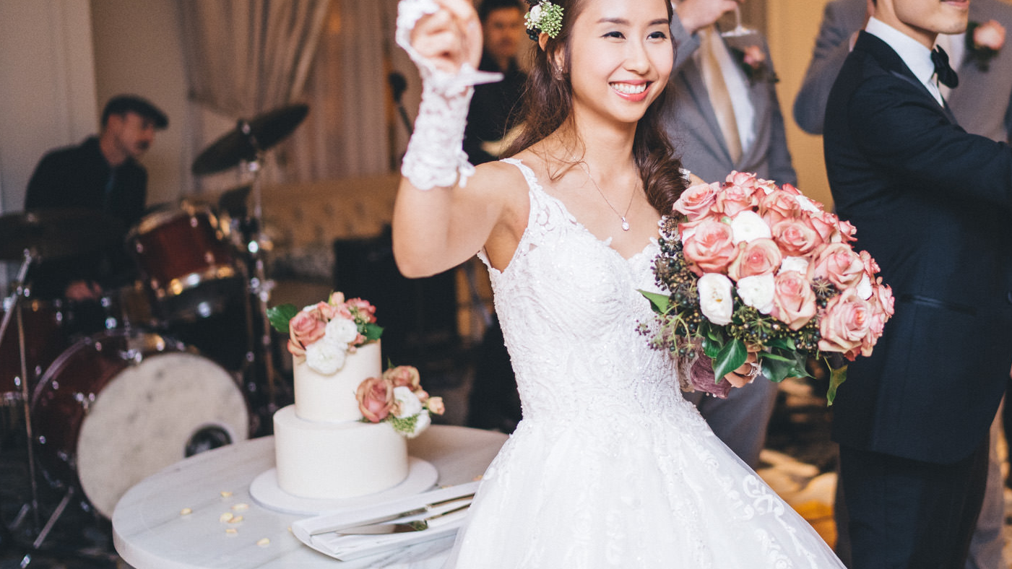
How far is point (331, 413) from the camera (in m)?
2.377
